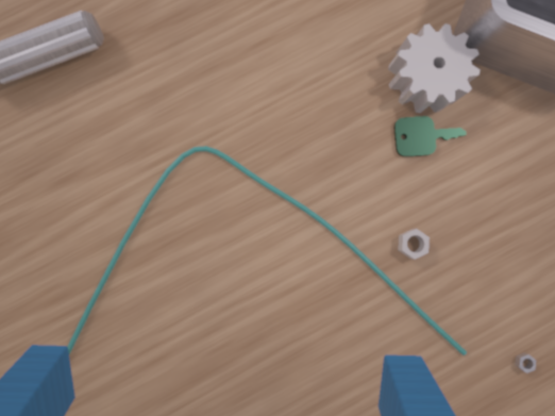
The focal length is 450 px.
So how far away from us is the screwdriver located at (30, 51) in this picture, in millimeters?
263 millimeters.
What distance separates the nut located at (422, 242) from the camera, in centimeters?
28.0 centimeters.
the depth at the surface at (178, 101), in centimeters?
28.6 centimeters.
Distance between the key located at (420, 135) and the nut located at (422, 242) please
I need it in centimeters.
6.7 centimeters.
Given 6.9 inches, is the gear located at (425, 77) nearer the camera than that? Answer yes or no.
No.
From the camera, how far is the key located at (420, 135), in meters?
0.287 meters.
